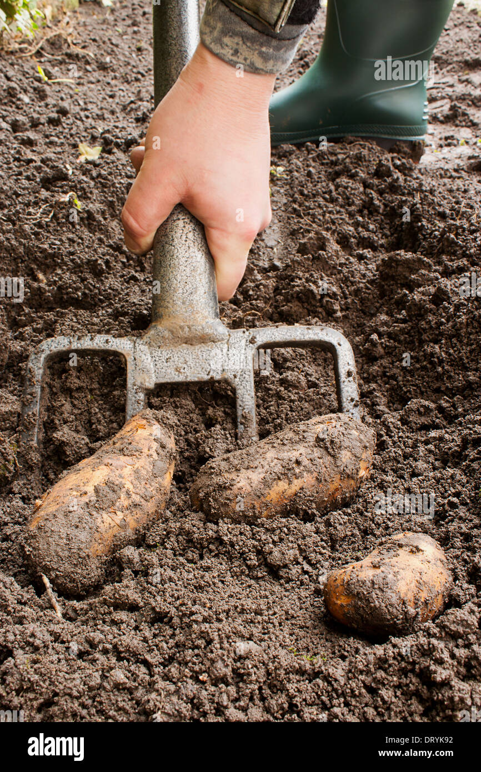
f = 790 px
Q: What's the span of the dirt-covered potato @ (288,470) along its longest direction?
A. 21.2 centimeters
B. 10.5 centimeters
A: B.
Q: depth from camera for the boot sole @ (352,131)
A. 133.6 centimeters
B. 73.4 centimeters
A: B.
Q: How far back from the lens is the dirt-covered potato @ (288,470)?
A. 132.5 centimeters
B. 43.3 centimeters
C. 75.7 centimeters
A: B.
